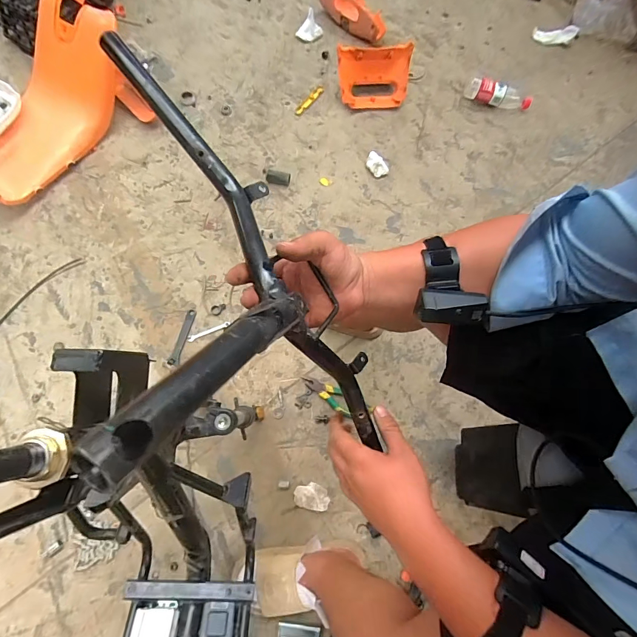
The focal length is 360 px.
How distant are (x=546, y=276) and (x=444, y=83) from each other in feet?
4.137

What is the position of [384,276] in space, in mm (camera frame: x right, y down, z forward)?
(73, -45, 391)

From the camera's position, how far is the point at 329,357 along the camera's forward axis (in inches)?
14.56

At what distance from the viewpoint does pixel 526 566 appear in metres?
0.350

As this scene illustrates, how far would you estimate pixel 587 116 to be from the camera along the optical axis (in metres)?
1.216

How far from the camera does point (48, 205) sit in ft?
3.552

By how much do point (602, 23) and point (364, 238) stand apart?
1.311 metres

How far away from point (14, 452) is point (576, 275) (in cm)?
49.7

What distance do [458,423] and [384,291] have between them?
631 mm

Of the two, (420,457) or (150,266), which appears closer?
(420,457)

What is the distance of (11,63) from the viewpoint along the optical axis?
123.8 centimetres

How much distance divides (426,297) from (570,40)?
1.641 m

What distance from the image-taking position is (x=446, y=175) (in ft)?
3.746

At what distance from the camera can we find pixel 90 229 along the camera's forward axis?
1.062 metres

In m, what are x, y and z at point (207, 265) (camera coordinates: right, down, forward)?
(-0.318, -0.153, 1.029)

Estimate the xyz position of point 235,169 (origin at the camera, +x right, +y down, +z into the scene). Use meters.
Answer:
(-0.266, -0.476, 1.143)

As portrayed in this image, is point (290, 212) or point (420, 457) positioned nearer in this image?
point (420, 457)

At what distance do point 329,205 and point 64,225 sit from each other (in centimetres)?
78.8

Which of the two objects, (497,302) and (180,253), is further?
(180,253)

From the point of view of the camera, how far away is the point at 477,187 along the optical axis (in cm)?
112.1

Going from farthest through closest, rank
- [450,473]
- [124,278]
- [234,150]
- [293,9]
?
1. [293,9]
2. [234,150]
3. [124,278]
4. [450,473]

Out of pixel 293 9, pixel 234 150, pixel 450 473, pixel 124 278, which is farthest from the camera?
pixel 293 9

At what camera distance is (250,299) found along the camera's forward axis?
1.033ft
